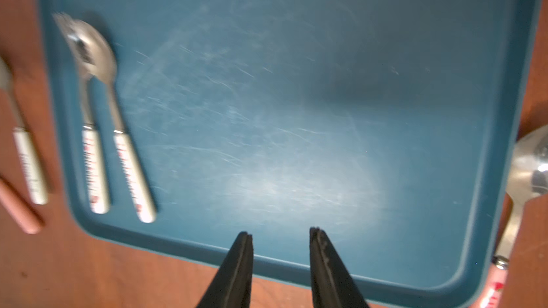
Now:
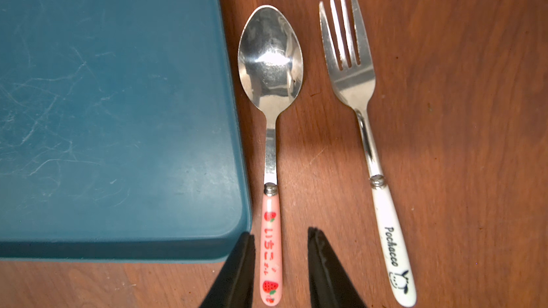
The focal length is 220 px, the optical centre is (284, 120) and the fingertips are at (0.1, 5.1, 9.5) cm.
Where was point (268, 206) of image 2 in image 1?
[496, 276]
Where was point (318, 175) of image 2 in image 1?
[544, 258]
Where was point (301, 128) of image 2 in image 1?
[540, 215]
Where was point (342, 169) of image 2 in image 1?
out of view
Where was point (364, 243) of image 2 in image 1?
out of view
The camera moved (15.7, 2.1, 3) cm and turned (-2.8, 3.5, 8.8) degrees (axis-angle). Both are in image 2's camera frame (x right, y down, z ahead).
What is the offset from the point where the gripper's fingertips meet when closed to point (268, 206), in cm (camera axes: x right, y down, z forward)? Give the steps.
Same point in image 1: (496, 276)
Lens distortion: small
Corrected for the turn = (496, 276) rotated by (2.8, -3.5, -8.8) degrees = (485, 222)
Shift in x = 485 − 268 = 217 px
Pixels from centre = 485 − 284 = 201 px
Depth = (focal length × move right − pixels from centre × move ahead) ÷ shift = (220 × 15.7 − 201 × 3) ÷ 217 = (3454 − 603) ÷ 217 = 2851 ÷ 217 = 13.1 cm
Right of the camera ≈ -0.9 cm
Down from the camera ≈ 4.8 cm
Offset = (right, down, depth) − fingertips = (-0.9, 4.8, 13.1) − (0.1, 5.1, 9.5) = (-1.0, -0.3, 3.6) cm
Between the fingers? no
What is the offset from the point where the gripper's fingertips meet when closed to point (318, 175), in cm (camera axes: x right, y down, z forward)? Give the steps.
Same point in image 1: (544, 258)
Lens distortion: small
Corrected for the turn = (544, 258) rotated by (2.8, -3.5, -8.8) degrees = (524, 199)
Shift in x = 524 − 318 = 206 px
Pixels from centre = 524 − 284 = 240 px
Depth = (focal length × move right − pixels from centre × move ahead) ÷ shift = (220 × 15.7 − 240 × 3) ÷ 206 = (3454 − 720) ÷ 206 = 2734 ÷ 206 = 13.3 cm
Right of the camera ≈ 2.1 cm
Down from the camera ≈ 3.1 cm
Offset = (right, down, depth) − fingertips = (2.1, 3.1, 13.3) − (0.1, 5.1, 9.5) = (2.0, -2.0, 3.8) cm
Between the fingers? no
